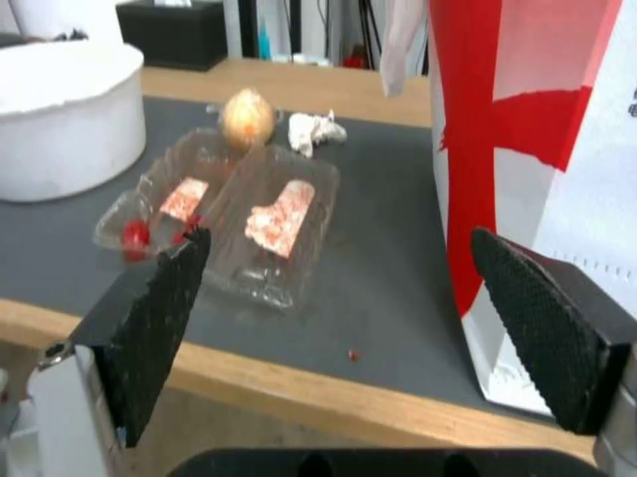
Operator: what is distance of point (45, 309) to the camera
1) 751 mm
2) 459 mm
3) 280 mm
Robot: 3
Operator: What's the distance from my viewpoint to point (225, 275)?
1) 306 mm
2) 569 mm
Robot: 1
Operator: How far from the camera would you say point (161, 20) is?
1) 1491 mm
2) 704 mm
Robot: 2
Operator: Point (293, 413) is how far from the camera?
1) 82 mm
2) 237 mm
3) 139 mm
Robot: 2
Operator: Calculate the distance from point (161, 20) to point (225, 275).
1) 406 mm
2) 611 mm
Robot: 2
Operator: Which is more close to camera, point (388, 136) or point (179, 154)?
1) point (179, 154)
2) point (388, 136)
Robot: 1
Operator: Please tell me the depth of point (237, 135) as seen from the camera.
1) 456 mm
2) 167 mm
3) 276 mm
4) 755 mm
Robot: 1
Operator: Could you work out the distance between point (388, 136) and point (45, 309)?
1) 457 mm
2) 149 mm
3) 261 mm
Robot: 1
